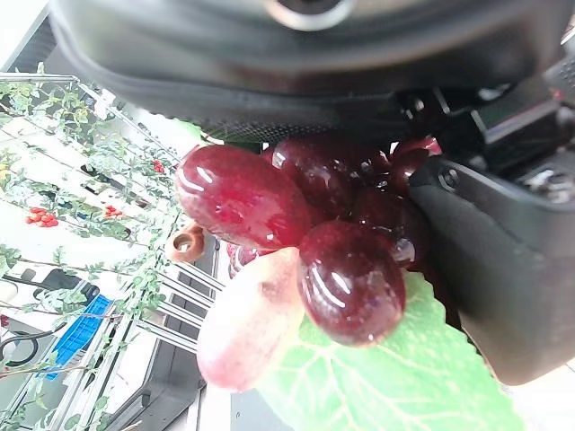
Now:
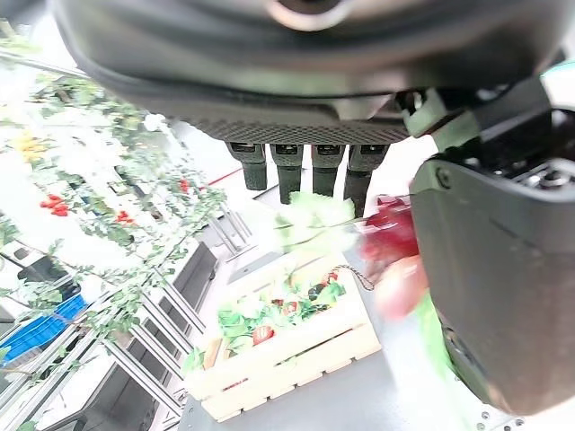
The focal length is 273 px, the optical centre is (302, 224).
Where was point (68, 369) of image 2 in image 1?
[118, 350]
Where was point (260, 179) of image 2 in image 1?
moved
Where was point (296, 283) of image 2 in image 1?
hidden
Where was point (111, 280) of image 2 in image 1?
[125, 271]
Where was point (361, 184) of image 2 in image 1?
moved
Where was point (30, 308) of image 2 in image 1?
[61, 314]
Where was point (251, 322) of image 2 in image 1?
hidden
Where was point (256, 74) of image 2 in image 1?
moved
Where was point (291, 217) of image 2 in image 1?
hidden
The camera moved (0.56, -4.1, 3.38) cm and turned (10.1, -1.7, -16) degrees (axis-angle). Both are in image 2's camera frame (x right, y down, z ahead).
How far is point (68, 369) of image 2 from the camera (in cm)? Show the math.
In image 1: (118, 350)
Lens distortion: small
Without the rotation = (118, 350) rotated by (-10.1, 1.7, 16) degrees = (79, 349)
Parallax in y = 349 - 369 = -20 px
Pixels from centre = 349 - 224 = 125 px
Depth = (focal length × move down - pixels from centre × move ahead) / parallax = (273 × (-4.1) - 125 × 3.38) / (-20) = (-1119.3 - 422.5) / (-20) = -1541.8 / (-20) = 77.1 cm
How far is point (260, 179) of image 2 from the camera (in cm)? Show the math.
In image 1: it moved, so can't triangulate
Depth by eye ≈ 14.5 cm
